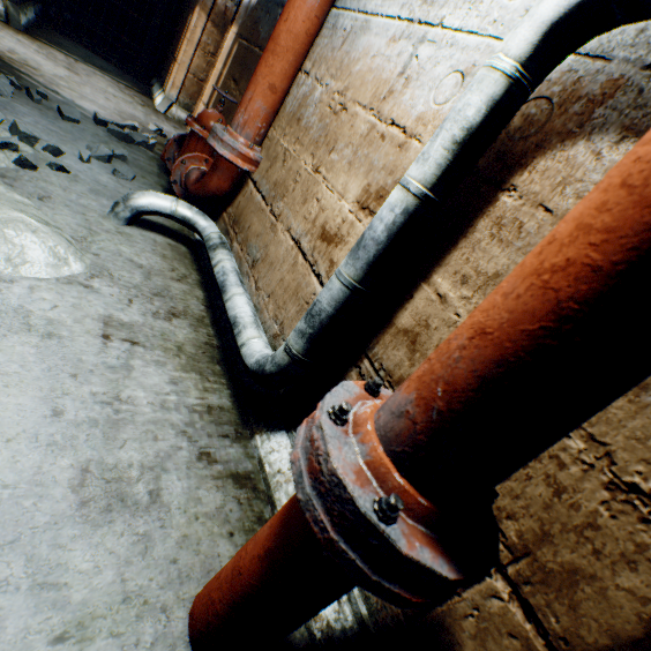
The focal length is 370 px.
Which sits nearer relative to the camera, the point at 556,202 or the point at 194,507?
the point at 556,202

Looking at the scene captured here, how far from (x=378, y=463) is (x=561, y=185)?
0.83m

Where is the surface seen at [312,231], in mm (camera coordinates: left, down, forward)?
(64, -429, 1711)

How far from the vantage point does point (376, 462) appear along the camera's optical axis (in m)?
0.58

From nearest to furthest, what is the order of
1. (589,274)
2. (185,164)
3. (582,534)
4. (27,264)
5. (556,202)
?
(589,274) < (582,534) < (556,202) < (27,264) < (185,164)

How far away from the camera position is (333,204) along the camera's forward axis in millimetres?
1636

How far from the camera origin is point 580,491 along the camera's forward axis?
0.76 meters

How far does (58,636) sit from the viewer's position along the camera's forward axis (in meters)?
0.76

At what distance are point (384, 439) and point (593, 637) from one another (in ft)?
1.89

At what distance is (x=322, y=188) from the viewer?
1.73m

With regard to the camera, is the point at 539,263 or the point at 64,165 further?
the point at 64,165

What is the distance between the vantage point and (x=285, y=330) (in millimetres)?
1687

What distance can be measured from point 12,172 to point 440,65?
2214mm

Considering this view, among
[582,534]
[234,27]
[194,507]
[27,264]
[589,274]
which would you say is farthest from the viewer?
[234,27]

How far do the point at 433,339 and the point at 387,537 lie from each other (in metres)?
0.69

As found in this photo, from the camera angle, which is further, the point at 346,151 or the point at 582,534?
the point at 346,151

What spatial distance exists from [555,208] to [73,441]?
149 cm

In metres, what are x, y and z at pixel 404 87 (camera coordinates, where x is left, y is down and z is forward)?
(-0.30, -0.91, 1.46)

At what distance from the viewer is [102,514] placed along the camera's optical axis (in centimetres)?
99

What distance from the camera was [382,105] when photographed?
5.04 ft

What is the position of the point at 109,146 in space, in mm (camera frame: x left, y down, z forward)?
(1832, -1509, 3099)

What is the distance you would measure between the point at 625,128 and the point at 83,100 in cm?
446

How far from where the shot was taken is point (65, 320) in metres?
1.43
